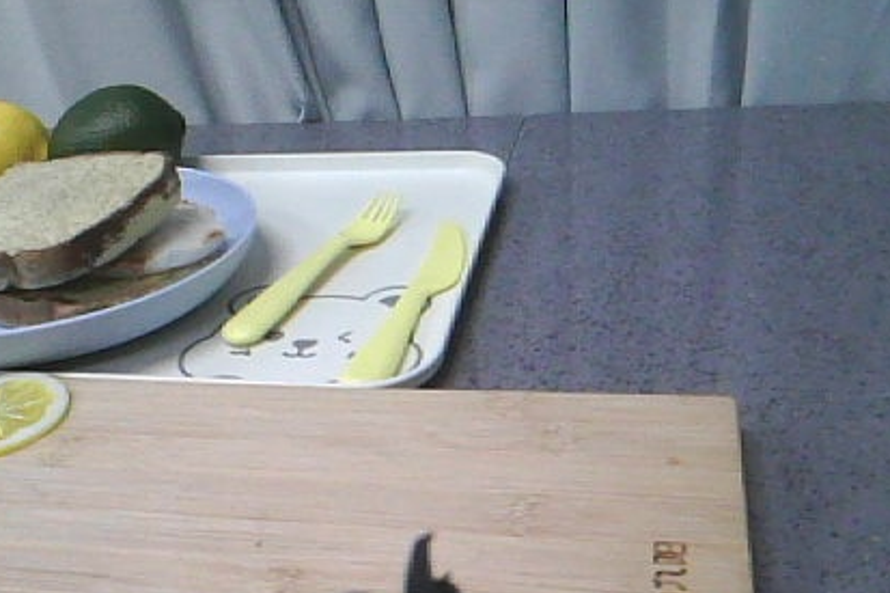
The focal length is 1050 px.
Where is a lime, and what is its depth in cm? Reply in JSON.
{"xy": [119, 115], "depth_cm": 63.7}
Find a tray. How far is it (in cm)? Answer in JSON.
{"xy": [307, 195], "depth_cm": 64.7}
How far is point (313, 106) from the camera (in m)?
0.767
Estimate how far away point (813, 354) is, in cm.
44.4
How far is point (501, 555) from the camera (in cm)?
34.0
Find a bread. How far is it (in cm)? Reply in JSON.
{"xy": [44, 223], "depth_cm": 49.7}
